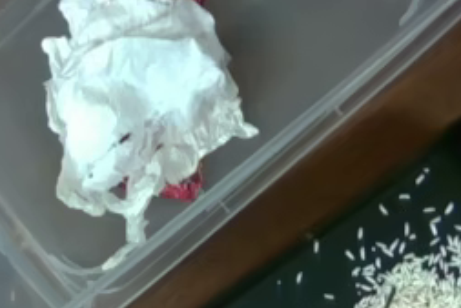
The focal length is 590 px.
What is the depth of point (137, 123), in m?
0.32
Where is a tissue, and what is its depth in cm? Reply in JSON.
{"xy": [141, 90], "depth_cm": 31.3}
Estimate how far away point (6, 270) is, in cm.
34.8
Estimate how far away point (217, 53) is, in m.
0.32
